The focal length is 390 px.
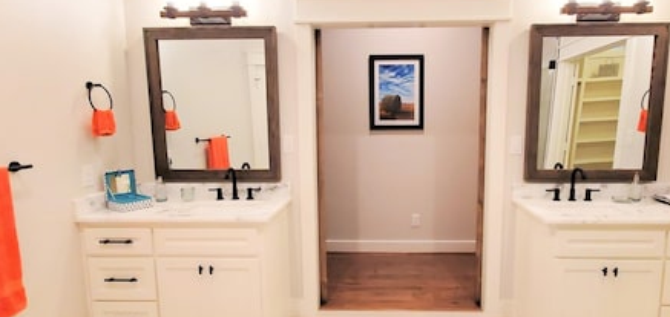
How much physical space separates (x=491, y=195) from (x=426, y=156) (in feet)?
4.34

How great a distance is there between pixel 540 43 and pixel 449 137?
1542 millimetres

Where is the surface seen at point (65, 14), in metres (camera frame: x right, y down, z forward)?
(-1.46, -0.79, 2.22)

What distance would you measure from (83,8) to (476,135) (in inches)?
131

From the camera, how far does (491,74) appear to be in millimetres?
2576

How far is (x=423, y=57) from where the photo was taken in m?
3.80

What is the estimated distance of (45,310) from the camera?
212 centimetres

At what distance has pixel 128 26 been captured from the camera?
2721mm

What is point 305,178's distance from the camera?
9.01 ft

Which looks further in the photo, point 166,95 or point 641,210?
point 166,95

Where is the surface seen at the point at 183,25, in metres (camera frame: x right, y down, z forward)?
(-1.01, -0.90, 2.70)

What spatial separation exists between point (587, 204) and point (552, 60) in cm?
98

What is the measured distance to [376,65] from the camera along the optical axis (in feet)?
12.6

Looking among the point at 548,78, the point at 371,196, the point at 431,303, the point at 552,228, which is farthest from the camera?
the point at 371,196

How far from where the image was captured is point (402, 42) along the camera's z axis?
3.81 metres

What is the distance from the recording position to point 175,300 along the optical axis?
2.34 metres

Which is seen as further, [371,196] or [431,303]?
[371,196]

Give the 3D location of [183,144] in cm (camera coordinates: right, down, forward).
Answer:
(-104, -10, 277)

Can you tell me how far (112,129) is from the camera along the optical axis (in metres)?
2.39

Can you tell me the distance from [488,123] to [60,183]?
2627 mm

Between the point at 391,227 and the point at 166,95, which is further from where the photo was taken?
the point at 391,227

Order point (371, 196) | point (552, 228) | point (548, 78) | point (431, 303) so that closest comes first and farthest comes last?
1. point (552, 228)
2. point (548, 78)
3. point (431, 303)
4. point (371, 196)

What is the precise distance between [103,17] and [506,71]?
2611mm
